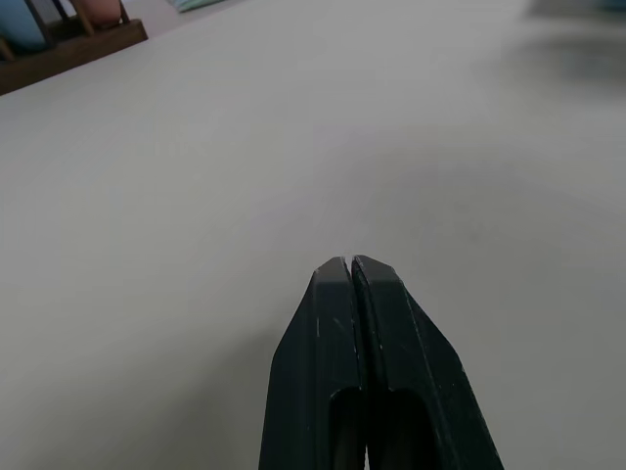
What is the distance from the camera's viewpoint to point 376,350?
64 mm

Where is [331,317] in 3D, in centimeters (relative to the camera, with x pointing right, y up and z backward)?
(0.3, -1.4, -6.9)

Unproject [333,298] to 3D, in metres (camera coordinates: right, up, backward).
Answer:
(0.004, -0.012, -0.073)

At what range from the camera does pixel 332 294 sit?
0.074 metres

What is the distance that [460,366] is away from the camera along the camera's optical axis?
0.206 feet

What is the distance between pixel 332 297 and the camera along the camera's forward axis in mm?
73

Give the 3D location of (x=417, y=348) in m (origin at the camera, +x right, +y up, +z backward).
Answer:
(0.017, -0.018, -0.064)

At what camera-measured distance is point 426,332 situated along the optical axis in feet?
0.220

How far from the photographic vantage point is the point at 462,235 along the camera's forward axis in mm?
136

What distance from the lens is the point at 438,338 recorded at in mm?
67

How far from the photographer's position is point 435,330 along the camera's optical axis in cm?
6.8

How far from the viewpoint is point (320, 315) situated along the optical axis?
0.227 feet
